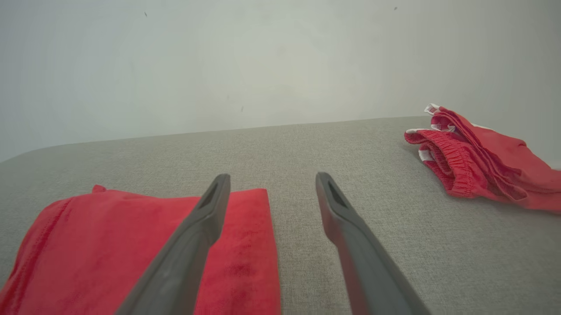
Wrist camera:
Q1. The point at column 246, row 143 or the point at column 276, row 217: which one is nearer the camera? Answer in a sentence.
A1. It's the point at column 276, row 217.

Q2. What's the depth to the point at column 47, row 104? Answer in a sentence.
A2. The camera is 58.7 cm from the point at column 47, row 104.

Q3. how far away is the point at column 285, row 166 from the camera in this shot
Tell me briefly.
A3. Close to 29.9 cm.

